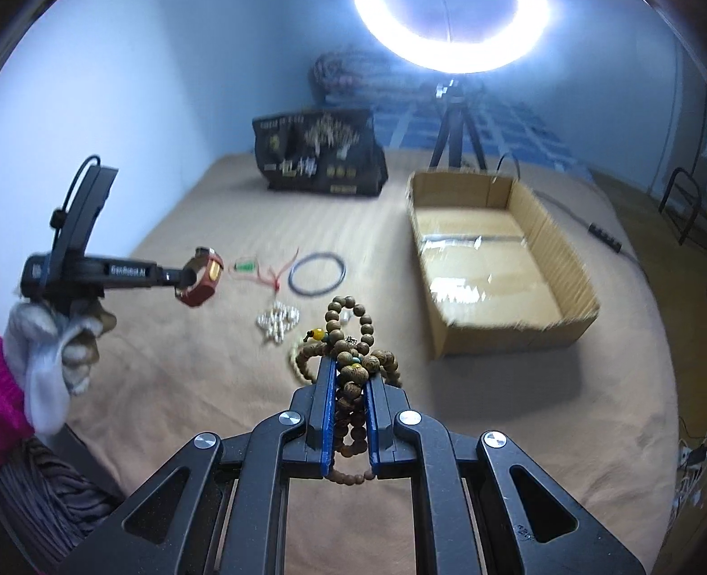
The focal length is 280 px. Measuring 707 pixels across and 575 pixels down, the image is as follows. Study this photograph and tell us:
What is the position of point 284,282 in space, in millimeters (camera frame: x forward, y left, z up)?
(332, 84, 6)

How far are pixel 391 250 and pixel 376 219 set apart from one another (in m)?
0.072

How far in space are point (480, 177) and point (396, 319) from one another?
0.814ft

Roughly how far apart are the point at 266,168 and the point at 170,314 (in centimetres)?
30.8

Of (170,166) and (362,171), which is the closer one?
(362,171)

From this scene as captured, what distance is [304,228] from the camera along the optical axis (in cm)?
39.9

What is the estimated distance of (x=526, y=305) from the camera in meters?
0.256

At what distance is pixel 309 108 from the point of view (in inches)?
39.91

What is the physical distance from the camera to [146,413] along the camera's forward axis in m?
0.231

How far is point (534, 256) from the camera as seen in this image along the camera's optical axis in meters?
0.301

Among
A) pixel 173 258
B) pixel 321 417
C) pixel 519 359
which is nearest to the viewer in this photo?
pixel 321 417

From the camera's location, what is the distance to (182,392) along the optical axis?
248mm

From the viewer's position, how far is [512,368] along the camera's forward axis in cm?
22.4

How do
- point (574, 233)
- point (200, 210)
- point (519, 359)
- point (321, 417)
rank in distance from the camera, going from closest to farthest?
point (321, 417) < point (519, 359) < point (574, 233) < point (200, 210)

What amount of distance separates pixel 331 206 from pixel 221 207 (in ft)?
0.761

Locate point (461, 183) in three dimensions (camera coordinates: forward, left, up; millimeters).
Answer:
(361, -157, 151)

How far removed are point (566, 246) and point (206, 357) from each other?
1.384 ft

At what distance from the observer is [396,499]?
169 millimetres

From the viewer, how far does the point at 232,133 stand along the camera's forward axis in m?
0.666

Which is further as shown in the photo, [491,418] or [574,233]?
[574,233]

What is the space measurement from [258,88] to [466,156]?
27.05 inches

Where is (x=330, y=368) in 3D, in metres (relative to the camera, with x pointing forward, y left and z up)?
(0.103, 0.009, -0.031)

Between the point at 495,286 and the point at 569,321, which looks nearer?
the point at 569,321
